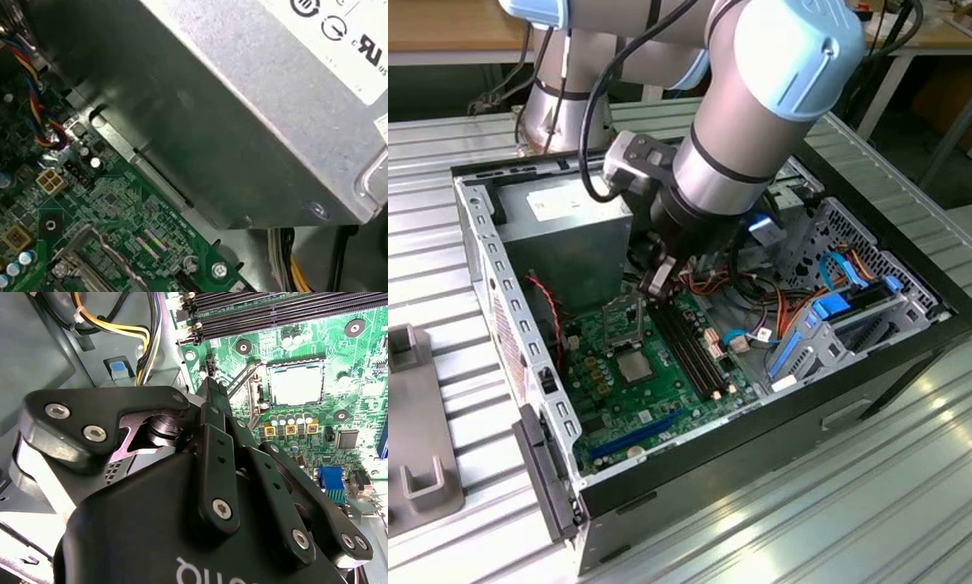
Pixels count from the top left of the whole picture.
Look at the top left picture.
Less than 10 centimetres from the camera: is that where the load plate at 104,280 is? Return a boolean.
false
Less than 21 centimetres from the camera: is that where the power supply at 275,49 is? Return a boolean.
true
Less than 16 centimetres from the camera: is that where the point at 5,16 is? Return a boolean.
false
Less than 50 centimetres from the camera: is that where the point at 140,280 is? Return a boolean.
true
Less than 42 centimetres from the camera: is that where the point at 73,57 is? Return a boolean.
true
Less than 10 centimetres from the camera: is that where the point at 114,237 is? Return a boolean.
false
